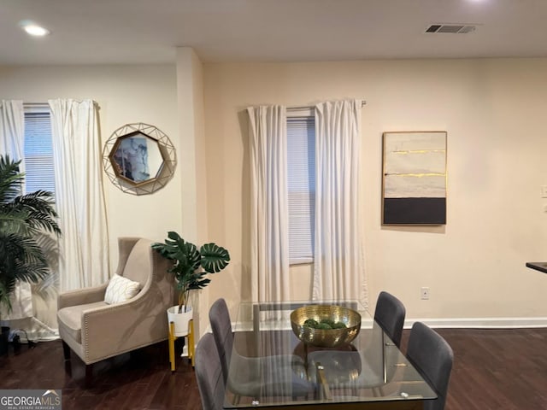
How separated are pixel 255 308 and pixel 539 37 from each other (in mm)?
3221

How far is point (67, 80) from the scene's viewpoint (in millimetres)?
3404

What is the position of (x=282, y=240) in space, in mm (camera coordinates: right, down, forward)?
(88, 347, 3400)

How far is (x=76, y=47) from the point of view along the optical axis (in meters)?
2.94

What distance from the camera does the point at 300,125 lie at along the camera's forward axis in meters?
3.46

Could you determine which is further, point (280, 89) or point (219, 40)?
point (280, 89)

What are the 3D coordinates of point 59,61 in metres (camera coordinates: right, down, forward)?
(-2.02, -1.35, 3.29)

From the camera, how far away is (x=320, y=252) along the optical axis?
3424 mm

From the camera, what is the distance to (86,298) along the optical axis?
3.12 meters

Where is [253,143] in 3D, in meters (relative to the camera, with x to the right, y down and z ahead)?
(-0.20, -0.60, 3.39)

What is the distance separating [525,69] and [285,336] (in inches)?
137

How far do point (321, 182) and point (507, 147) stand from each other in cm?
190

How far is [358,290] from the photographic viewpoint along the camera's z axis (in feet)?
11.2

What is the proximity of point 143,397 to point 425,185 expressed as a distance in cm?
303

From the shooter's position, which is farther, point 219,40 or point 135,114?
point 135,114

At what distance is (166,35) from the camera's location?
2.73m

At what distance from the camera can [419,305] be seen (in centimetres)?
357

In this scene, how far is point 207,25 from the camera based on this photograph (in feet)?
8.43

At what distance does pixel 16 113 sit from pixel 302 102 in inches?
108

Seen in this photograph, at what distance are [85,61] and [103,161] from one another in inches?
36.9
